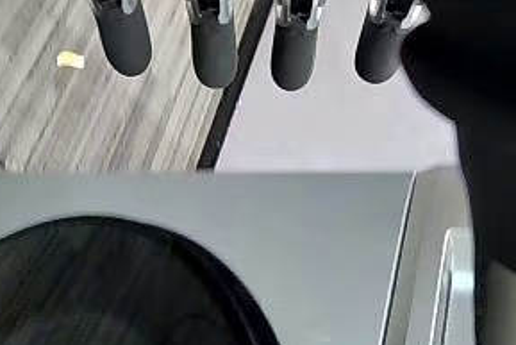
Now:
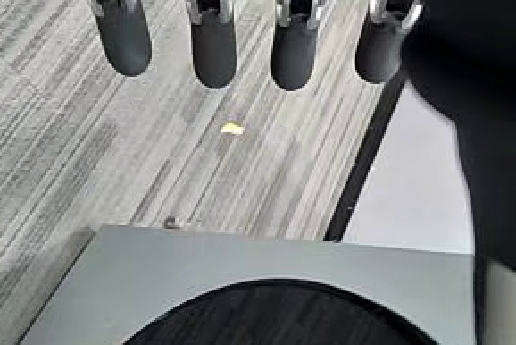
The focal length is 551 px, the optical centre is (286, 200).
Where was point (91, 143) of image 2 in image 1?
out of view
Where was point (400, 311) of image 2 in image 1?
[208, 249]
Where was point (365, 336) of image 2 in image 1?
[165, 272]
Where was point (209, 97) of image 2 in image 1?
[37, 23]
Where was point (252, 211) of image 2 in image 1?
[106, 150]
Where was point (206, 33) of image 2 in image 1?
on the gripper
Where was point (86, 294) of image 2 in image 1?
out of view
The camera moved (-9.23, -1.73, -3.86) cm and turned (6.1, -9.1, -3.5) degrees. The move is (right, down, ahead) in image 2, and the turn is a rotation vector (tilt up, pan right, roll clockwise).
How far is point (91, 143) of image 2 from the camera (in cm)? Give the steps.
Same point in image 1: out of view, so can't triangulate
Depth by eye ≈ 78.2 cm
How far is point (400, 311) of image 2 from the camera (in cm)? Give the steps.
Same point in image 1: (208, 249)
Lens distortion: small
Corrected for the turn = (208, 249) rotated by (-6.1, 9.1, 3.5) degrees = (291, 306)
Parallax in x = 291 - 400 = -109 px
Pixels from centre = 291 - 286 = 5 px
Depth = (focal length × move right - pixels from centre × move ahead) / parallax = (551 × (-9.23) - 5 × (-3.86)) / (-109) = (-5085.73 - (-19.3)) / (-109) = -5066.43 / (-109) = 46.5 cm
